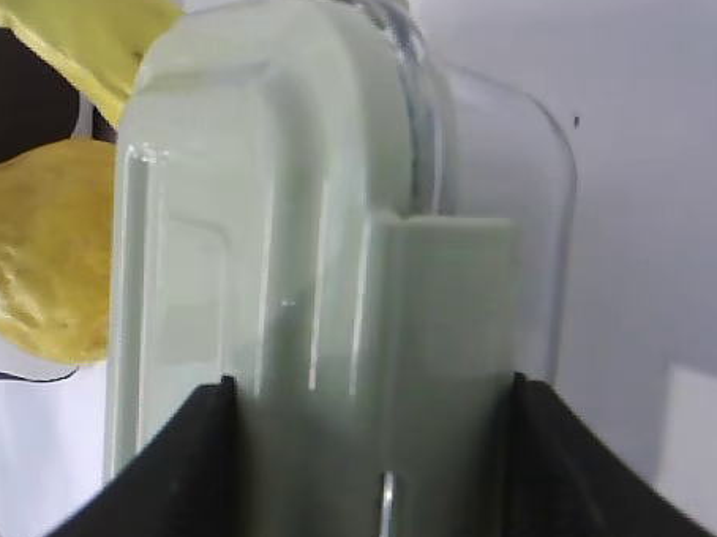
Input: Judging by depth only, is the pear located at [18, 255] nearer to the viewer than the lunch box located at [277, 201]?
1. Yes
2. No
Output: 2. No
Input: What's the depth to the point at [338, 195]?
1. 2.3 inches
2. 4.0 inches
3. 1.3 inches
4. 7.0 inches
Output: 2. 4.0 inches
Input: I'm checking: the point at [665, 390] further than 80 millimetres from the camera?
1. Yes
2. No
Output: 1. Yes
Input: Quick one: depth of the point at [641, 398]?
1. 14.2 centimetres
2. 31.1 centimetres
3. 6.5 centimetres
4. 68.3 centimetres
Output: 1. 14.2 centimetres
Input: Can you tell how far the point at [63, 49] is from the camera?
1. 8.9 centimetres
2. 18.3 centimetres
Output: 2. 18.3 centimetres
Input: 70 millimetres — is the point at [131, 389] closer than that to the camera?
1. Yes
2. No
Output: 2. No
